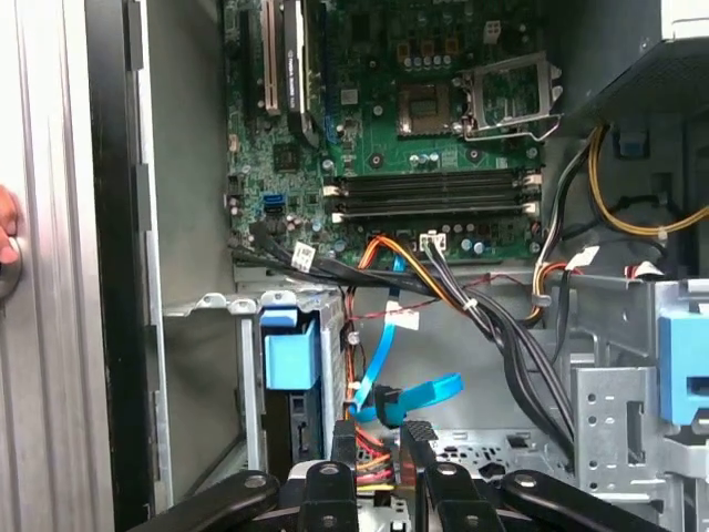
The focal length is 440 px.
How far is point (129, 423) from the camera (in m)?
0.20
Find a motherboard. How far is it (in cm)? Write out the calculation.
Position in the image: (394, 119)
Edges: (229, 132), (546, 132)
Size in the image = 546 - 229 = 317 px
True size ~ 24.2 cm
Depth = focal length * true size / size in the image = 440 * 24.2 / 317 = 33.6 cm
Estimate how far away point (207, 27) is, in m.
0.33
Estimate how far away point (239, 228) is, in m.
0.36
